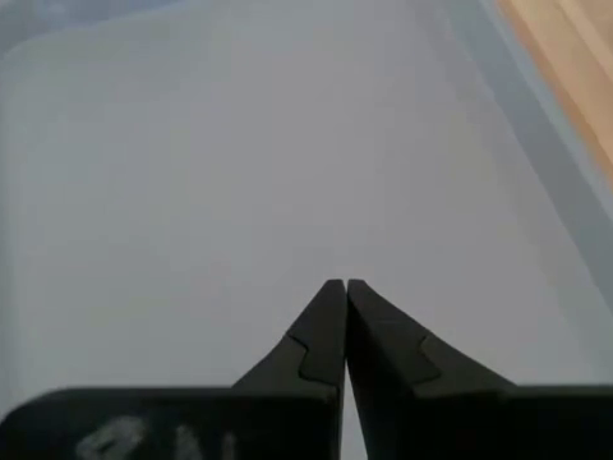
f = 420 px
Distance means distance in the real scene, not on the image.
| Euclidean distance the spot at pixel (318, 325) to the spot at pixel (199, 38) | 26 centimeters. |
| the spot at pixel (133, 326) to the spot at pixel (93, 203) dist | 8 centimeters. |
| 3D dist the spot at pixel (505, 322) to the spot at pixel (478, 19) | 20 centimeters. |
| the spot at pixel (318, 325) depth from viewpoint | 8 centimeters. |
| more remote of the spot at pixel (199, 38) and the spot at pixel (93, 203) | The spot at pixel (199, 38). |
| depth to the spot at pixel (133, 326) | 21 centimeters. |
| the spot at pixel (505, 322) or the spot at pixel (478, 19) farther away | The spot at pixel (478, 19). |
